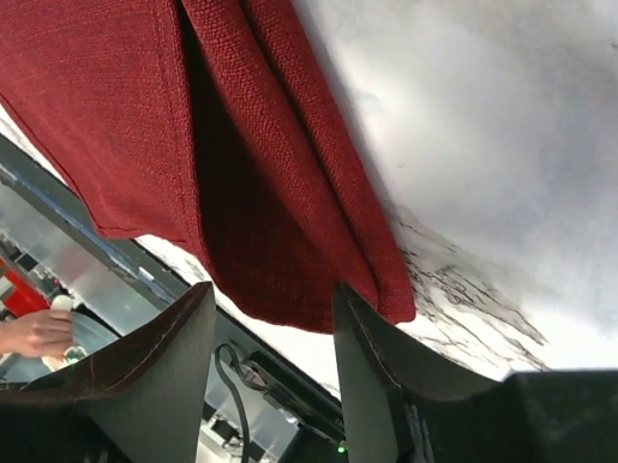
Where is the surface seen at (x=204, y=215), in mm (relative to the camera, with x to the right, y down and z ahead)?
(-36, -6, 163)

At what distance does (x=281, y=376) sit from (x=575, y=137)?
1.047 ft

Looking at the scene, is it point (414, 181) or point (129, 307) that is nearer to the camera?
point (414, 181)

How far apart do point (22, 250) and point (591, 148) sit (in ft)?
3.10

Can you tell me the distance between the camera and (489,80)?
0.10 metres

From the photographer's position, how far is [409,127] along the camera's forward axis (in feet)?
0.39

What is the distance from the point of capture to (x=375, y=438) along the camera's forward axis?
79 mm

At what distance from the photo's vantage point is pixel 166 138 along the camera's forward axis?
0.546ft

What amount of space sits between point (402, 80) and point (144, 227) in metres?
0.21

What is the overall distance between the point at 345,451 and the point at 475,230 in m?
0.29

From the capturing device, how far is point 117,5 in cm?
13.5

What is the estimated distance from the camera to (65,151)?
277 millimetres

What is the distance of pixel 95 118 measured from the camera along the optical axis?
203 mm

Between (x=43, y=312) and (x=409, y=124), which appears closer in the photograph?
(x=409, y=124)

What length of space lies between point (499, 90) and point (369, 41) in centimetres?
3.1

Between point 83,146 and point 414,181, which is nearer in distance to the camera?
point 414,181

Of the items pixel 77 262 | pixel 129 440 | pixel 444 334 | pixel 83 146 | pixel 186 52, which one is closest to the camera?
pixel 129 440

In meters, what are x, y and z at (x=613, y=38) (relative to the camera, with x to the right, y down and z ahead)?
(0.051, -0.032, 0.080)

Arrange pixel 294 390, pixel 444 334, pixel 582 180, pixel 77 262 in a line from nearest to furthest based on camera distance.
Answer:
1. pixel 582 180
2. pixel 444 334
3. pixel 294 390
4. pixel 77 262

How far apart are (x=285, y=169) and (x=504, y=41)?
62mm

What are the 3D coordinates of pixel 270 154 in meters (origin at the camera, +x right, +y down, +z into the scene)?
(-0.010, -0.021, 0.128)

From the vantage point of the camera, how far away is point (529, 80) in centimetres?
9.3

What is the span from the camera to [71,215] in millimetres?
419
